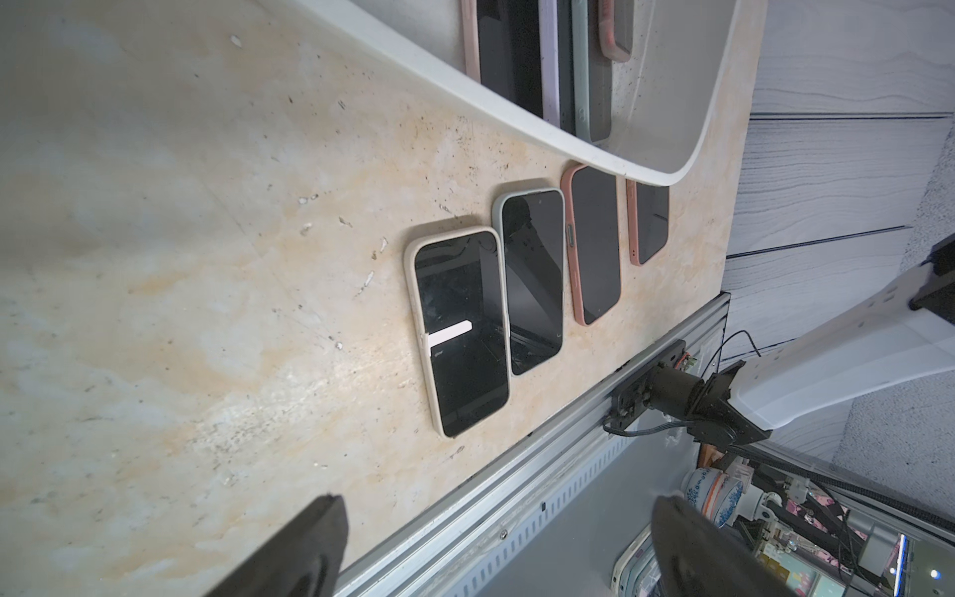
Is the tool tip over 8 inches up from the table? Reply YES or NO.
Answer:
NO
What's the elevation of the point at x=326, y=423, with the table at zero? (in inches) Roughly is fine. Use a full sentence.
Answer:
The point at x=326, y=423 is 0 inches above the table.
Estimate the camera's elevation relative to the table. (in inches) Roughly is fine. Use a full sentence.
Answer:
The lens's height over the table is 8 inches.
